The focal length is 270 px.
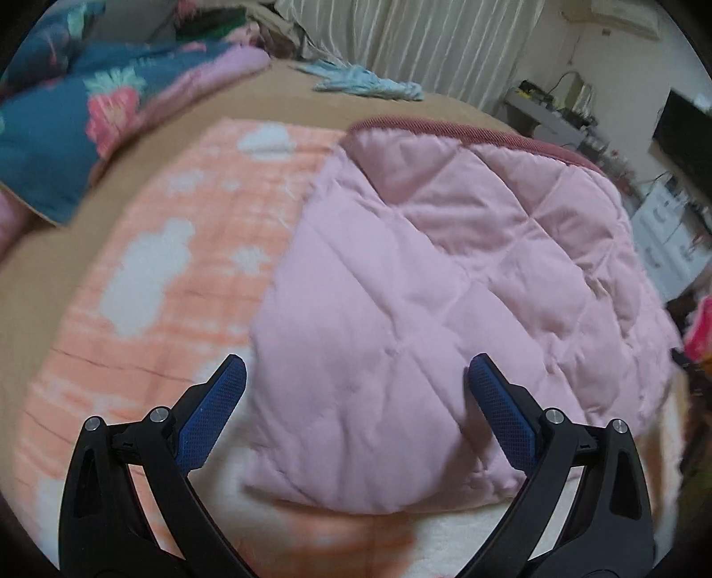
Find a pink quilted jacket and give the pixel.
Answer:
[445,285]

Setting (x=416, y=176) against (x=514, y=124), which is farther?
(x=514, y=124)

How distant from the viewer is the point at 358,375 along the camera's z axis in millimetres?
114

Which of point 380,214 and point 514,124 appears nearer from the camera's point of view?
point 380,214

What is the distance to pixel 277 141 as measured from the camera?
40.0 centimetres

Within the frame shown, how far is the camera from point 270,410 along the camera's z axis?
0.352 ft

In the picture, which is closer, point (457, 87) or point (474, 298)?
point (474, 298)

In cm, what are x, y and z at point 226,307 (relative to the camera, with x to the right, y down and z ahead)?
(-10.6, 2.0, 20.7)

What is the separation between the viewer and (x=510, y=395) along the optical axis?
77 millimetres

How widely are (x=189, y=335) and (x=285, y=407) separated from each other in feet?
0.407

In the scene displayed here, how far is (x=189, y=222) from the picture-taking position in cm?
26.0

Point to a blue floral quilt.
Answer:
(76, 120)

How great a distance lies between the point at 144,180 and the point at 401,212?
37.7 centimetres

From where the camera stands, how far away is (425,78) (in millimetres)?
1939

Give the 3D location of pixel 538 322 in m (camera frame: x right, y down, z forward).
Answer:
(0.102, 0.022, 0.127)

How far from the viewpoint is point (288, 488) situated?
0.098 meters

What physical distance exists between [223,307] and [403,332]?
6.07 inches

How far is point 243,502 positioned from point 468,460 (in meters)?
0.133

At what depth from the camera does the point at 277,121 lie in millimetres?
480
